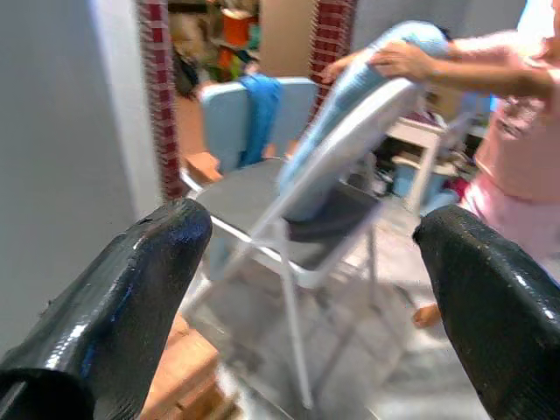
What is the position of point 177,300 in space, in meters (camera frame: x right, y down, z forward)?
(-0.024, 0.023, 0.085)

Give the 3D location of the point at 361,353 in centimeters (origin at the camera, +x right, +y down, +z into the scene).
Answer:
(24.0, 42.4, 100.8)

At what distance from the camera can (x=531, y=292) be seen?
0.202 ft

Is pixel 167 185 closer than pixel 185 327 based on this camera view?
No

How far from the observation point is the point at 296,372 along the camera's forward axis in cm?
93.8

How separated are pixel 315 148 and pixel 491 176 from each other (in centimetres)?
54.1

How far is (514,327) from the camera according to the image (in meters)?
0.063

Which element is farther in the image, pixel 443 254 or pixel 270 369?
pixel 270 369

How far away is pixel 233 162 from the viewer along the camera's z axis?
3.225 feet

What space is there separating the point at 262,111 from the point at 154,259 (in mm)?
879

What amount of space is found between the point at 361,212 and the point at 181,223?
0.829 m

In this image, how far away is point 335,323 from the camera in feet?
3.594

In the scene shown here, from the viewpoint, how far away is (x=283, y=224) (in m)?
0.671

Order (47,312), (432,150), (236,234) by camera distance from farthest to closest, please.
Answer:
(432,150) → (236,234) → (47,312)

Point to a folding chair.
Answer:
[262,210]

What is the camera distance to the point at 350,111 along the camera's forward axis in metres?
0.614

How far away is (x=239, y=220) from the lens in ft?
2.640

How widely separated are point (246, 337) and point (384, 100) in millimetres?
774
